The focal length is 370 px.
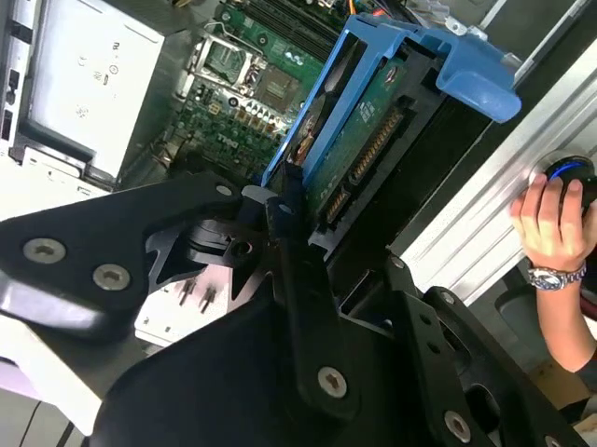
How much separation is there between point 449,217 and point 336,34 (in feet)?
0.973

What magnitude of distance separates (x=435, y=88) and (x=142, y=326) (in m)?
0.675

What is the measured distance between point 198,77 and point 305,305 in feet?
1.280

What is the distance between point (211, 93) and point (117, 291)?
0.391 meters

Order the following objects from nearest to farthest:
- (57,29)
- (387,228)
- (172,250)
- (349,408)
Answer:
(349,408)
(172,250)
(387,228)
(57,29)

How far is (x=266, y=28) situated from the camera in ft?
1.265

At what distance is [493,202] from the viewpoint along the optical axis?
1.688ft

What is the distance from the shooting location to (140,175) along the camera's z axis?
36.3 cm

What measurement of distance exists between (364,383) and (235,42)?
395 millimetres

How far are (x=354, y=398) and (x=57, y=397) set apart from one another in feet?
0.171

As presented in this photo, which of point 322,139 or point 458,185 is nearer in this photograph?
point 322,139

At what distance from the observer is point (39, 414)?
1.157 meters

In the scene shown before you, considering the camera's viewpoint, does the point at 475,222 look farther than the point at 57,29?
Yes

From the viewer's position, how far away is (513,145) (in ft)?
1.538

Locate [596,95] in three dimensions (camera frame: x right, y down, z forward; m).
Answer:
(0.356, -0.151, 0.435)

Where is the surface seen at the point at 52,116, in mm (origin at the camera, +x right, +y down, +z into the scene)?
(-197, -85, 295)

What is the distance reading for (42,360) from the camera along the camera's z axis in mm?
63

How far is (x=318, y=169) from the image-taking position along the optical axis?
0.477ft

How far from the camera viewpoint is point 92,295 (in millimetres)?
64

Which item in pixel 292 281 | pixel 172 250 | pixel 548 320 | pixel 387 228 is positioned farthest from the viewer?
pixel 548 320

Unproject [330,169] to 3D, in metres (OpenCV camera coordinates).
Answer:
(0.012, -0.019, 0.134)

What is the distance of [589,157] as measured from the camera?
1.568 feet

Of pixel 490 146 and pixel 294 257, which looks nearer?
pixel 294 257
